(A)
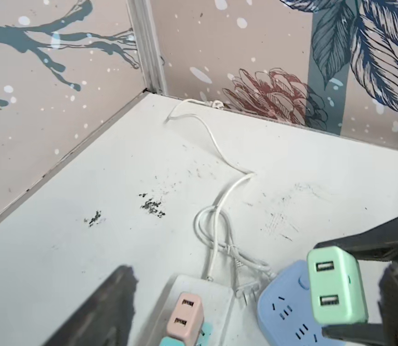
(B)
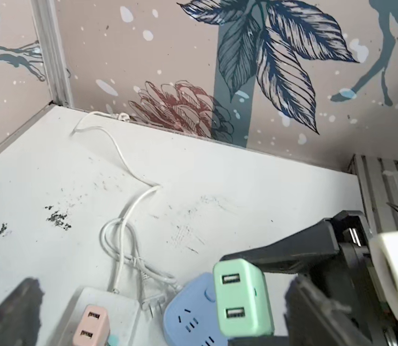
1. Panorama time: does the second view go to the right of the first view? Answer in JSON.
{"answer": "yes"}
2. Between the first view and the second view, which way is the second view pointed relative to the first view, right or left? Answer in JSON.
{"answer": "right"}
